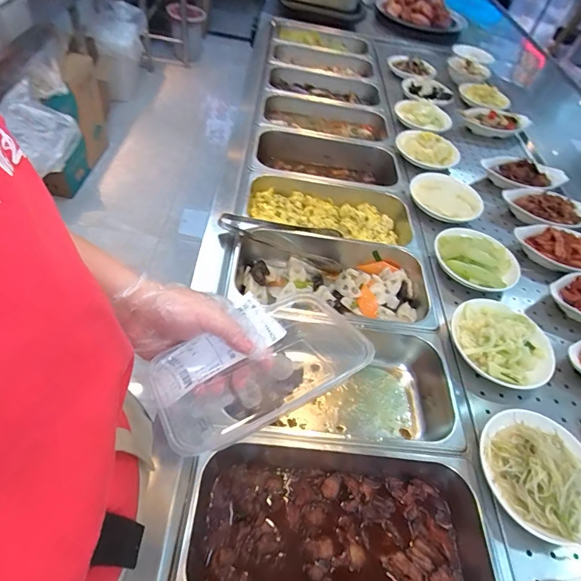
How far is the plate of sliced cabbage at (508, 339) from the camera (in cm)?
57.5
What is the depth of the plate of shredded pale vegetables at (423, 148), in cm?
90.7
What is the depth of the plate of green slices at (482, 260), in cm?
69.1
